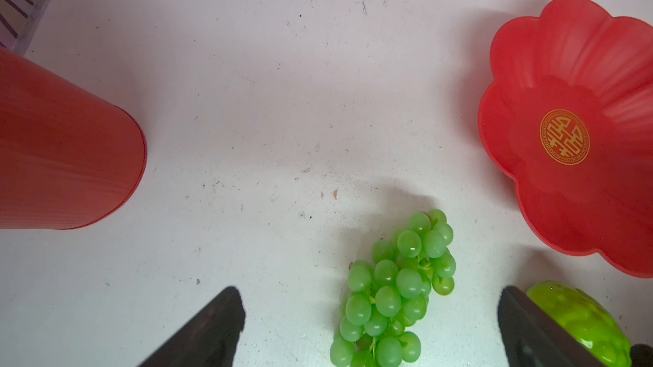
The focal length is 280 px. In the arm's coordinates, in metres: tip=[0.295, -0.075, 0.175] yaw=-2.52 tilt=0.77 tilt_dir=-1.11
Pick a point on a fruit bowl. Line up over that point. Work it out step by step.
Fruit bowl: pixel (601, 128)
Where the gripper would land: (339, 261)
Error right in the image ~ 0.294 m
Error up in the image ~ 0.130 m
Image right, in the arm's axes = (cos(yaw), sin(yaw)) = (cos(-2.52), sin(-2.52)) = (-0.813, -0.582)
Image up, in the arm's axes = (-sin(yaw), cos(yaw)) = (0.582, -0.813)
Move = error right * image right + error up * image up = 0.294 * (-0.813, -0.582) + 0.130 * (0.582, -0.813) = (-0.163, -0.277) m
Target = tip + move = (0.295, -0.075) + (-0.163, -0.277) = (0.132, -0.352) m
Length of the move = sqrt((-0.163)**2 + (-0.277)**2) = 0.321 m
Already lined up (within 0.02 m)? 0.321 >= 0.02, so no
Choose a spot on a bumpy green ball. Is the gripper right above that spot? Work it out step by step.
Bumpy green ball: pixel (576, 312)
Where the gripper would land: (339, 261)
Error right in the image ~ 0.182 m
Error up in the image ~ -0.033 m
Image right, in the arm's axes = (cos(yaw), sin(yaw)) = (cos(-2.52), sin(-2.52)) = (-0.813, -0.582)
Image up, in the arm's axes = (-sin(yaw), cos(yaw)) = (0.582, -0.813)
Move = error right * image right + error up * image up = 0.182 * (-0.813, -0.582) + (-0.033) * (0.582, -0.813) = (-0.167, -0.079) m
Target = tip + move = (0.295, -0.075) + (-0.167, -0.079) = (0.128, -0.154) m
Length of the move = sqrt((-0.167)**2 + (-0.079)**2) = 0.185 m
Lined up (within 0.02 m)? 0.185 >= 0.02, so no
